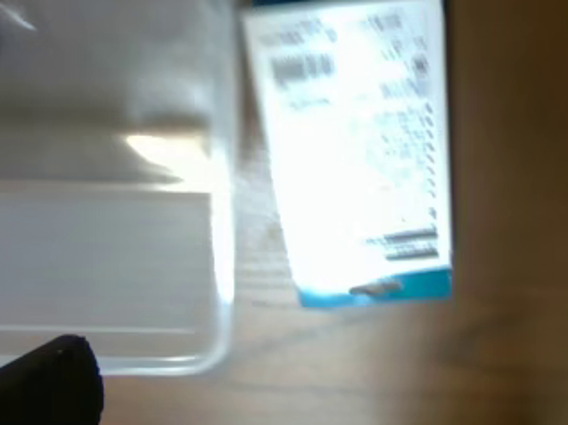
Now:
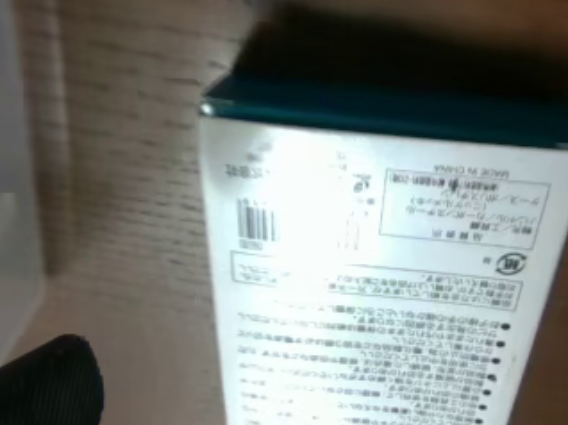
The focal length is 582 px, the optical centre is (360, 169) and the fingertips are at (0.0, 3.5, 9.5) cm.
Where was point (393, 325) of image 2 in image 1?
[367, 123]
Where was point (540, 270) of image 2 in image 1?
[437, 66]
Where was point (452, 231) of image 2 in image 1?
[384, 53]
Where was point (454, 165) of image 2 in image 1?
[374, 13]
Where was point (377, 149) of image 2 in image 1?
[332, 13]
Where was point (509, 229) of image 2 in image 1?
[414, 45]
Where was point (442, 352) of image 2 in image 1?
[398, 136]
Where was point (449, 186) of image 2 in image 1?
[376, 27]
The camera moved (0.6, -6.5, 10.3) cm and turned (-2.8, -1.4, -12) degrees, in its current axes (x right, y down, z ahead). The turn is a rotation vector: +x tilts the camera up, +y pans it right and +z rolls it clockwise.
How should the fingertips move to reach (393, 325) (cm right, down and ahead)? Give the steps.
Match in image 1: (367, 123)
Lens distortion: small
Without the rotation = (367, 123) rotated by (2.8, 1.4, 12) degrees = (394, 98)
Disparity in y = 98 - 325 = -227 px
Pixels from centre = 98 - 169 = -71 px
Depth = (focal length · move down - pixels from centre · move ahead) / disparity = (582 · (-6.5) - (-71) · 10.3) / (-227) = (-3783 - (-731.3)) / (-227) = -3051.7 / (-227) = 13.4 cm
Right of the camera = (x - centre x) · depth / focal length = (393 - 360) · 13.4 / 582 = 0.8 cm
Down from the camera = (y - centre y) · depth / focal length = (325 - 169) · 13.4 / 582 = 3.6 cm
From the fingertips = (right, down, depth) - fingertips = (0.8, 3.6, 13.4) - (0.0, 3.5, 9.5) = (0.8, 0.1, 3.9) cm
Between the fingers? no
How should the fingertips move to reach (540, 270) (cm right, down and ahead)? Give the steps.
Match in image 1: (437, 66)
Lens distortion: small
Without the rotation = (437, 66) rotated by (2.8, 1.4, 12) degrees = (475, 56)
Disparity in y = 56 - 270 = -214 px
Pixels from centre = 56 - 169 = -113 px
Depth = (focal length · move down - pixels from centre · move ahead) / disparity = (582 · (-6.5) - (-113) · 10.3) / (-214) = (-3783 - (-1163.9)) / (-214) = -2619.1 / (-214) = 12.2 cm
Right of the camera = (x - centre x) · depth / focal length = (540 - 360) · 12.2 / 582 = 3.8 cm
Down from the camera = (y - centre y) · depth / focal length = (270 - 169) · 12.2 / 582 = 2.1 cm
From the fingertips = (right, down, depth) - fingertips = (3.8, 2.1, 12.2) - (0.0, 3.5, 9.5) = (3.8, -1.4, 2.7) cm
Between the fingers? no
